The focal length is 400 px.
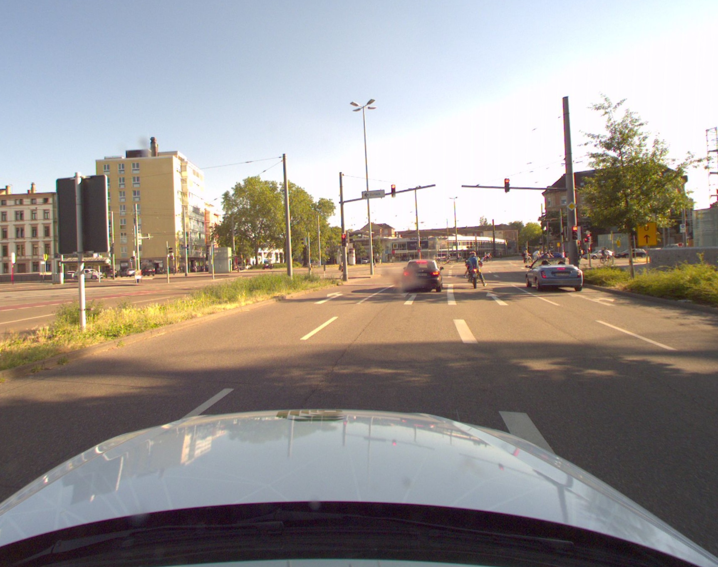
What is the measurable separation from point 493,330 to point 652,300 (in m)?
8.56

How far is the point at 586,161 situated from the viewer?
18413mm

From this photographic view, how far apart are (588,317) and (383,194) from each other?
17.8 metres

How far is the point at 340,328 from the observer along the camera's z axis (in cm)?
882

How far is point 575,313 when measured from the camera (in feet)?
36.5

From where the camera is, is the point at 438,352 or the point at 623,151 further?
the point at 623,151

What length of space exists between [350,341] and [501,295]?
10.2 meters

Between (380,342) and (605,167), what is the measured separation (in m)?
14.1

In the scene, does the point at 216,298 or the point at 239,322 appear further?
the point at 216,298

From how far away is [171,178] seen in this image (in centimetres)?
7319

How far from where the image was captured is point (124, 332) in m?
7.42

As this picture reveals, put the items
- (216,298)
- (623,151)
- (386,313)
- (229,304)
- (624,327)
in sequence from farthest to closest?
(623,151) > (216,298) > (229,304) > (386,313) > (624,327)

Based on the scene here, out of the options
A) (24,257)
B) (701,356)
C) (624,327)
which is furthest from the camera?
(24,257)

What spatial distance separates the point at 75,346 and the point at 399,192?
22.9 m

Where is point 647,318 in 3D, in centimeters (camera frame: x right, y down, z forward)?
(642, 75, 1029)

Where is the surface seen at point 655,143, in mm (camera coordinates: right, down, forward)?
(10683, -5134, 16185)

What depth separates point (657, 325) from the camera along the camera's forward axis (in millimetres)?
9358

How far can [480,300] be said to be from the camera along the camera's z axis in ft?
46.7

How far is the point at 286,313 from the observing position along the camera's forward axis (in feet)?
36.6

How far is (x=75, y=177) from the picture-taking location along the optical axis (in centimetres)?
747

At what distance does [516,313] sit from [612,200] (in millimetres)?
9691

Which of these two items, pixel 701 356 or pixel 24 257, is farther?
pixel 24 257

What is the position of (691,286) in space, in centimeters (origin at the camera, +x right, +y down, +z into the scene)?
(943, 3, 1319)
